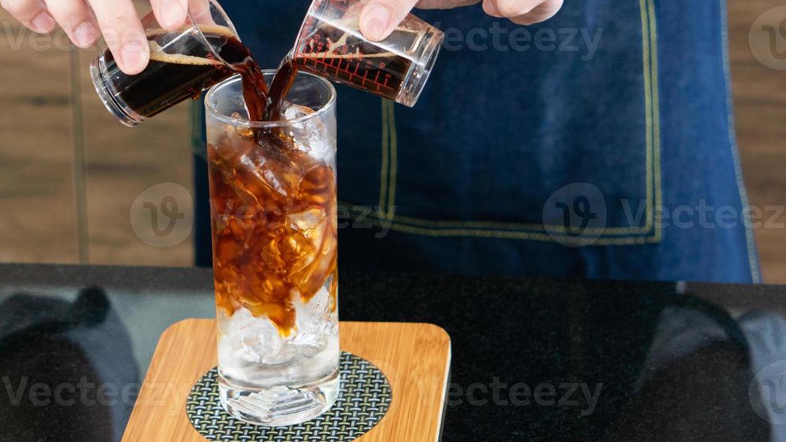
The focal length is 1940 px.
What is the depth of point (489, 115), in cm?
110.5
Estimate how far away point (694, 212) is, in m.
1.102
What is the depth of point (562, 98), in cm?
110.4
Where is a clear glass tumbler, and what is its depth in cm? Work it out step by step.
Position in the image: (276, 252)
Edge pixels: (269, 70), (280, 423)
Span in the image = √((280 - 269)² + (423 - 70)²) = 353 px
True span ≈ 15.0 cm
Distance from the camera = focal length · true span / span in the image = 1940 · 15.0 / 353 = 82.4 cm
